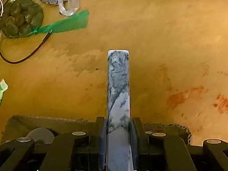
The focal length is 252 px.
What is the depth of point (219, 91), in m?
0.30
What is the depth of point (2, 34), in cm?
59.1
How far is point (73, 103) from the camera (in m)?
0.38
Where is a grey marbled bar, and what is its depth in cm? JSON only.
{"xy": [119, 97], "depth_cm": 12.6}
